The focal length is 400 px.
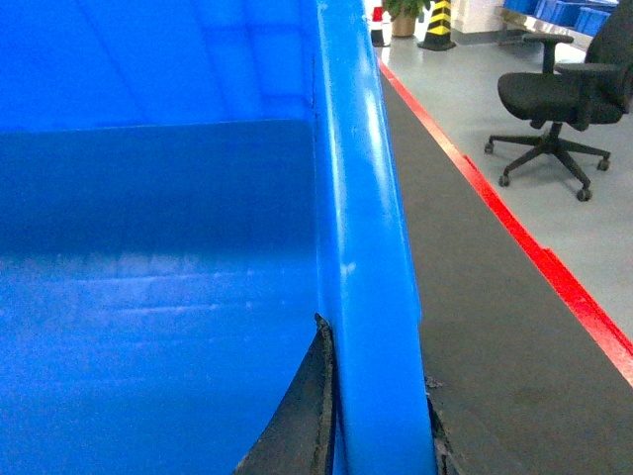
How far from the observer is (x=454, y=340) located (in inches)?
17.04

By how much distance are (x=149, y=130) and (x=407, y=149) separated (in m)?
0.593

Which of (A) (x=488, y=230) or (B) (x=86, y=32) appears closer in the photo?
(B) (x=86, y=32)

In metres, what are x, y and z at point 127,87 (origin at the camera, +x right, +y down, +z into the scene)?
(-0.127, -0.103, 0.256)

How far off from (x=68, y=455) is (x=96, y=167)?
0.601ft

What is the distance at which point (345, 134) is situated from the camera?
0.317ft

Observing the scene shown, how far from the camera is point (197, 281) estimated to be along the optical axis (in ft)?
0.829

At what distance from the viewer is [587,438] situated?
0.352 m

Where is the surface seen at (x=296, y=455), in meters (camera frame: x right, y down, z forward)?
(-0.004, 0.032, 0.060)

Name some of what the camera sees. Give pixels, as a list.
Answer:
- yellow-black cone (437, 24)
- black office chair (559, 99)

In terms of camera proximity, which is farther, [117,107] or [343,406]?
[117,107]

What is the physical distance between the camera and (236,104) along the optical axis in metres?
0.268

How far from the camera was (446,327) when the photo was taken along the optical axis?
1.468 ft

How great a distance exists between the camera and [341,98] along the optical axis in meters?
0.101

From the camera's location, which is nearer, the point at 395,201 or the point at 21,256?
the point at 395,201

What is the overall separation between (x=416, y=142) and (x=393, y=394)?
793 millimetres

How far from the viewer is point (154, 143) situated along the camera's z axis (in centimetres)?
28.2

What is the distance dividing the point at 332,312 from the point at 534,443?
35.9 cm
